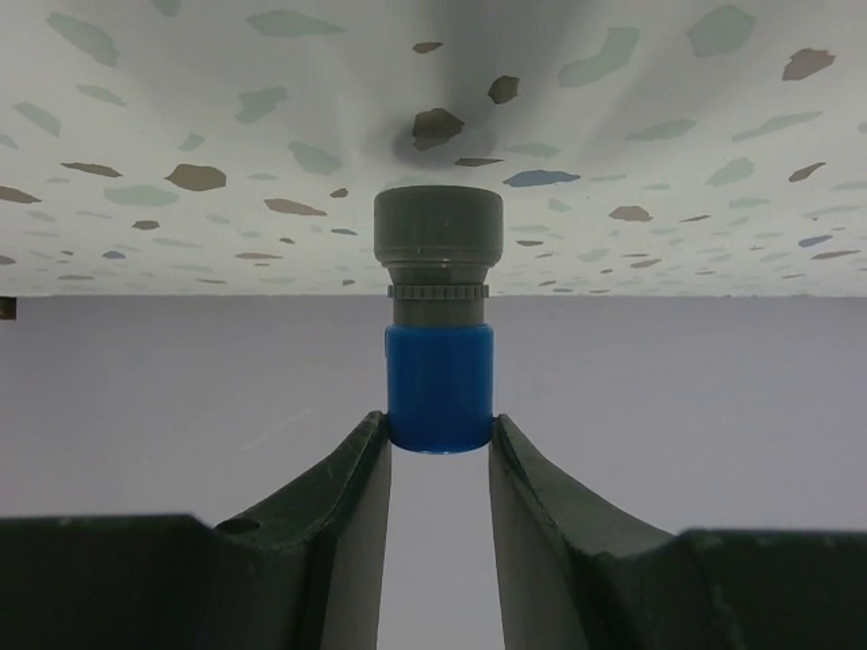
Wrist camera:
In the direction the gripper is pointing, how far off is the small blue-and-grey cylindrical sharpener located at (438,233)? (Unit: cm)

~1.0 centimetres.

